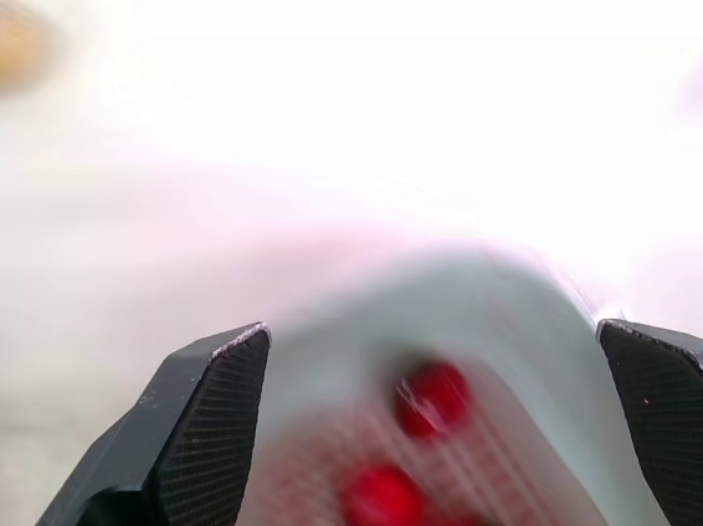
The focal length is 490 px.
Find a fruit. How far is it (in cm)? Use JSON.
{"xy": [381, 503], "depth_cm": 17.8}
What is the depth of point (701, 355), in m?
0.07
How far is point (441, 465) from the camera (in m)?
0.18
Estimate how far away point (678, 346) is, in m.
0.08
